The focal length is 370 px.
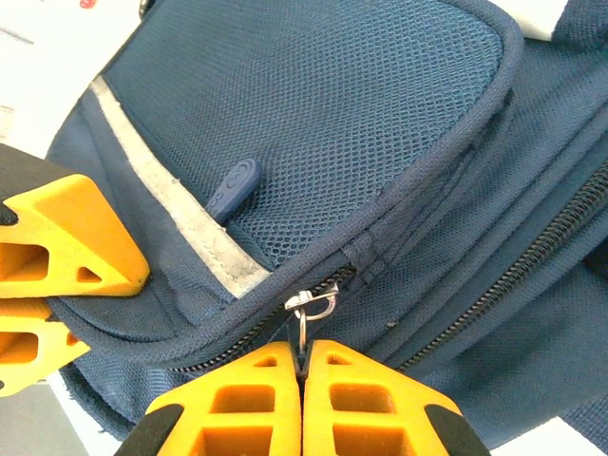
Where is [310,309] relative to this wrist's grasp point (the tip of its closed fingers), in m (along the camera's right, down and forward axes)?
(0.000, -0.014, 0.005)

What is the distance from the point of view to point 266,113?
0.133 metres

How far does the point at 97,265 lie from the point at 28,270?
1.6 cm

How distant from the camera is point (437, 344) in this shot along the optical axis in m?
0.117

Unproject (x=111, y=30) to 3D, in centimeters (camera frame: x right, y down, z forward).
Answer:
(-21.2, -21.4, 40.1)

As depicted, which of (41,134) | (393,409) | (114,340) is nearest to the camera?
(393,409)

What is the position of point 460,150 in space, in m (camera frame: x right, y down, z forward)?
(0.041, -0.020, 0.097)

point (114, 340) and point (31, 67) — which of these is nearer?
point (114, 340)

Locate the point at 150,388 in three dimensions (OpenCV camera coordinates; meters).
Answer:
(-0.044, 0.045, 0.104)

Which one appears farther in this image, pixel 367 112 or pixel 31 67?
pixel 31 67

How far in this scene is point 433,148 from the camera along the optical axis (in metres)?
0.096

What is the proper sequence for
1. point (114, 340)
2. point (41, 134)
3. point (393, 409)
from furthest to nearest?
1. point (41, 134)
2. point (114, 340)
3. point (393, 409)

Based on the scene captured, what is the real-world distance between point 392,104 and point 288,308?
6.7 cm

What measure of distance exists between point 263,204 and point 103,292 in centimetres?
5.1

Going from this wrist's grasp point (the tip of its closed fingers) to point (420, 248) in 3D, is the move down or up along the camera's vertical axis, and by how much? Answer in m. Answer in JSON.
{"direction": "up", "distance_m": 0.029}

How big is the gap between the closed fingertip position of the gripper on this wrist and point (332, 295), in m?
0.019

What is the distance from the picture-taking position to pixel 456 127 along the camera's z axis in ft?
0.319

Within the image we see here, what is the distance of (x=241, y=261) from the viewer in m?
0.101

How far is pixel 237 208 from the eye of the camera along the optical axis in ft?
0.390

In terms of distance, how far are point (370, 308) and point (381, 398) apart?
3.9 centimetres

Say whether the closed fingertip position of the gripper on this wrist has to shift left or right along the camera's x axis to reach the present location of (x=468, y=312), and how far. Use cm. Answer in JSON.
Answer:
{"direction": "right", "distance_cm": 5.0}

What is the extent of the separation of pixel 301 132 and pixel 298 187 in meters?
0.021

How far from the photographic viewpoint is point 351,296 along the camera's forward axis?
102mm

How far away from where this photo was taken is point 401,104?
4.32 inches

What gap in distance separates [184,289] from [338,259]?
1.80 inches

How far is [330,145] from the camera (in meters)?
0.114

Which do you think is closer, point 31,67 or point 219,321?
point 219,321
